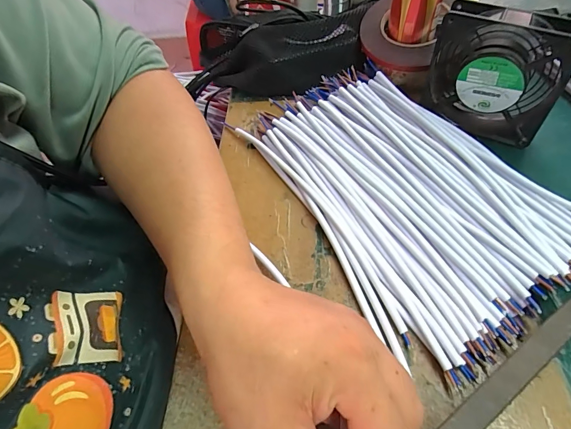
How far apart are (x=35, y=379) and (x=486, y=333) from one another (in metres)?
0.27

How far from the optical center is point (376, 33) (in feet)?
1.38

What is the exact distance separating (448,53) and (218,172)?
0.29m

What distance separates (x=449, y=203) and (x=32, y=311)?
300mm

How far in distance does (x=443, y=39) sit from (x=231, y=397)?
35.5 cm

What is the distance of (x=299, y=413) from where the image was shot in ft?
0.55

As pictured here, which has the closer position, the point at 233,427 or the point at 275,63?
the point at 233,427

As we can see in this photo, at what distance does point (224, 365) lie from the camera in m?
0.18

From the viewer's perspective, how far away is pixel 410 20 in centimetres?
38.9

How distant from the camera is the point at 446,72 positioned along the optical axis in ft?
1.41

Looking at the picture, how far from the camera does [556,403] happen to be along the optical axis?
0.759 ft

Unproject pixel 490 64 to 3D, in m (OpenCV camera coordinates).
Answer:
(0.195, -0.143, 0.320)

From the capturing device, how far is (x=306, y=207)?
1.111 ft

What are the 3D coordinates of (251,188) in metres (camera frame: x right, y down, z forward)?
(-0.033, -0.028, 0.362)

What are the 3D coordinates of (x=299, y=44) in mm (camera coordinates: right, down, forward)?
(19, -214, 431)

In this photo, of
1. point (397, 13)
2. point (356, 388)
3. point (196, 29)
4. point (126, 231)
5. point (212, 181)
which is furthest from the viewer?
point (196, 29)

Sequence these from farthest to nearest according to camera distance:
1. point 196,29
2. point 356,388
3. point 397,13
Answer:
point 196,29 → point 397,13 → point 356,388

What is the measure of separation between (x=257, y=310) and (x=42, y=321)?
11.4 cm

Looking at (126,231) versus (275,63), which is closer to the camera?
(126,231)

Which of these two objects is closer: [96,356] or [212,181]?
[96,356]

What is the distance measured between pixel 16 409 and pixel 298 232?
0.691 ft

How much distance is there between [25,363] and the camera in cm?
18.7

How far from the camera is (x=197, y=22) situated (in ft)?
4.13
